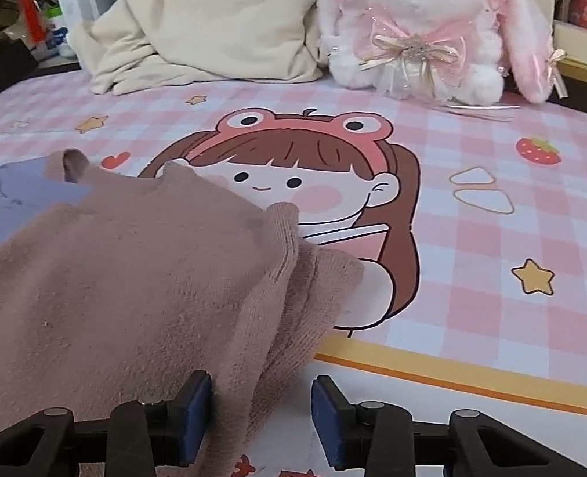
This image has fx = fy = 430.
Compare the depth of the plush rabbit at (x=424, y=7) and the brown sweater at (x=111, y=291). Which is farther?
plush rabbit
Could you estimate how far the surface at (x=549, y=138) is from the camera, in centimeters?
30.6
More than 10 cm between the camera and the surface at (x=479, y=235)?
yes
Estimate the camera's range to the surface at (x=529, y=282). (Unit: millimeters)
201
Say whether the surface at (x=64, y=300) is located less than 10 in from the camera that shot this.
yes
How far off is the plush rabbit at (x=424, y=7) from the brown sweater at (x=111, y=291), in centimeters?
30.1
